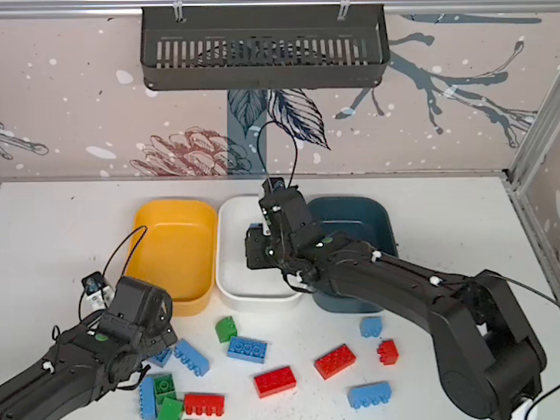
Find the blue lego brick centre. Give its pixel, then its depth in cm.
(240, 348), 94.9 cm
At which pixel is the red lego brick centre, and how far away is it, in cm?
(387, 349), 94.0 cm
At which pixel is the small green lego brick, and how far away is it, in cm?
(226, 328), 97.4 cm
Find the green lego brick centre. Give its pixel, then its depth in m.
(170, 411), 0.877 m
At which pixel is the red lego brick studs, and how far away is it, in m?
(194, 403), 0.884 m
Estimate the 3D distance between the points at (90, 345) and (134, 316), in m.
0.07
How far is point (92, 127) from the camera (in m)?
1.18
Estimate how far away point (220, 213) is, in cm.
108.9
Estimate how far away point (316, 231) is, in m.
0.80
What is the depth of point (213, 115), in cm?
115.2
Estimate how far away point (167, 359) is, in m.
0.95
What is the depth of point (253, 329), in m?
0.99
